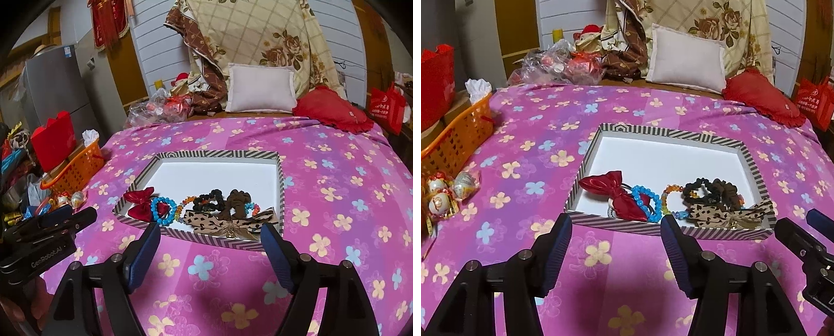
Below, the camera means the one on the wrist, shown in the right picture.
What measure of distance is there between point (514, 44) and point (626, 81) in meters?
0.876

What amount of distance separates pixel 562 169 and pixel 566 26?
3.437 ft

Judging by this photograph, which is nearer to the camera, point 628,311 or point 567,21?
point 628,311

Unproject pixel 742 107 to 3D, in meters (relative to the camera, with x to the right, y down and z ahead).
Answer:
(0.420, -0.220, 0.578)

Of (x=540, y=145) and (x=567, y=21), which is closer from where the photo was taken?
(x=540, y=145)

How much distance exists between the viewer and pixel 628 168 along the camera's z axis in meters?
0.354

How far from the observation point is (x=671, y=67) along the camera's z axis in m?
0.811

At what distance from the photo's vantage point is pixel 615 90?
2.170 ft

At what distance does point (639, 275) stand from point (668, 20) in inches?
44.23

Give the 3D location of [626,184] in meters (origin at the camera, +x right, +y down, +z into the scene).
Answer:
(-0.001, 0.027, 0.319)

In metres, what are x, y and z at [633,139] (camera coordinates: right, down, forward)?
(0.014, -0.063, 0.418)

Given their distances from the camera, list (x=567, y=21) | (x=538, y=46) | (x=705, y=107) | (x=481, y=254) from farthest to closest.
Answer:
(x=538, y=46), (x=567, y=21), (x=705, y=107), (x=481, y=254)

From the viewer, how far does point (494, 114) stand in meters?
0.507

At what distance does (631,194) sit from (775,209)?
0.961 ft

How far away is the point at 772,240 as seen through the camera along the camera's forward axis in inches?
9.46

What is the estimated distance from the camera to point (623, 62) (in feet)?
2.614

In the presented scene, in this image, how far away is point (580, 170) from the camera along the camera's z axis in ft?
0.980

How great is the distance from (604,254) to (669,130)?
278 mm

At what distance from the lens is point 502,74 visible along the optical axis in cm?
108.2

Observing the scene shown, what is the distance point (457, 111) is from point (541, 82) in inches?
18.14

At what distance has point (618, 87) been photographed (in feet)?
2.250

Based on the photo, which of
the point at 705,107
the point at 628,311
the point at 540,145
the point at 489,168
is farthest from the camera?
the point at 705,107

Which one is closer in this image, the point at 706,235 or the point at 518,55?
the point at 706,235
